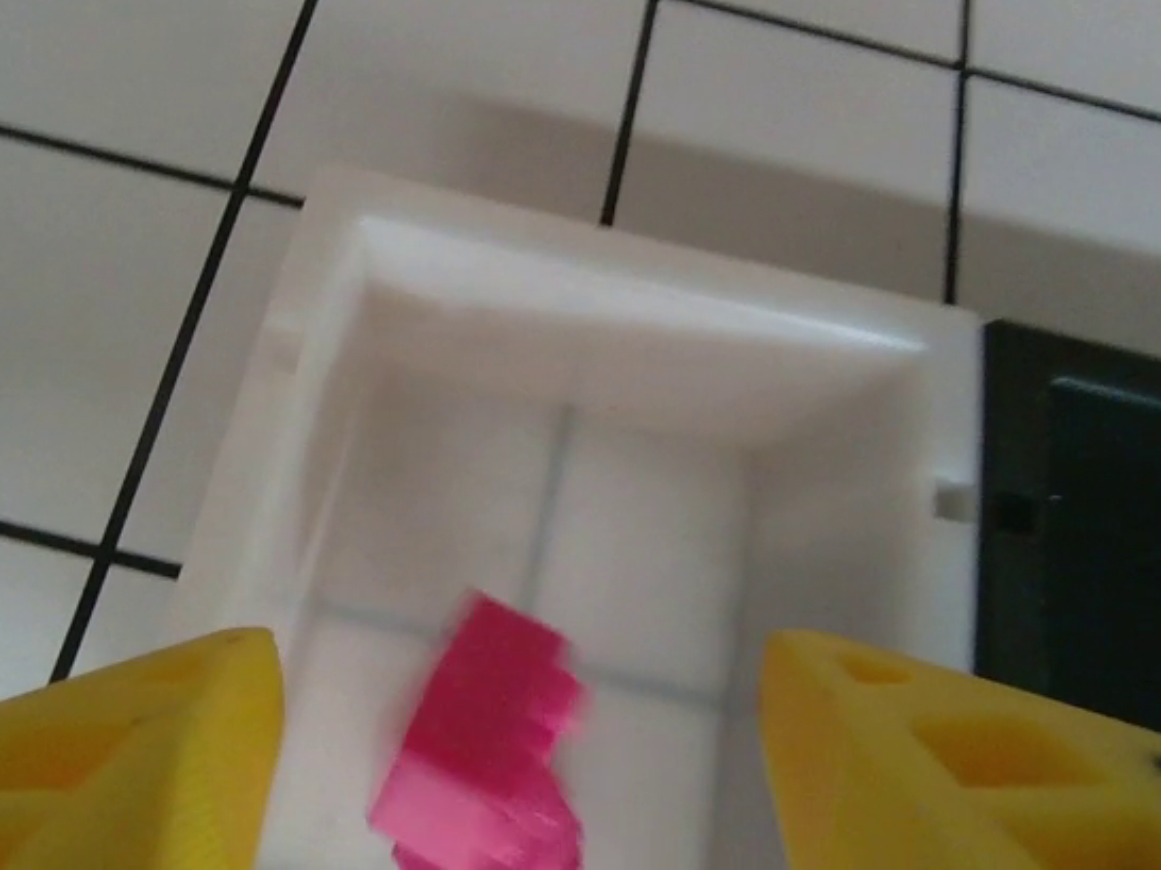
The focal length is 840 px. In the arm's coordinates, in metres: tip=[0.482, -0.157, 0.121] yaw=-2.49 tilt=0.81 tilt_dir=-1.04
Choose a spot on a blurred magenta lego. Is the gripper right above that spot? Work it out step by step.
Blurred magenta lego: pixel (483, 743)
Going straight down, the gripper lands at: (462, 667)
Offset right in the image ≈ 0.004 m
Offset up in the image ≈ -0.014 m
Image right, in the arm's axes = (cos(yaw), sin(yaw)) = (cos(-2.49), sin(-2.49)) = (-0.795, -0.606)
Image up, in the arm's axes = (-sin(yaw), cos(yaw)) = (0.606, -0.795)
Move = offset right × image right + offset up × image up = 0.004 × (-0.795, -0.606) + (-0.014) × (0.606, -0.795) = (-0.012, 0.009) m
New position = tip + move = (0.482, -0.157) + (-0.012, 0.009) = (0.470, -0.148) m
Length of the move = √((-0.012)² + 0.009²) = 0.015 m
Lined up (within 0.02 m)? 0.015 < 0.02, so yes
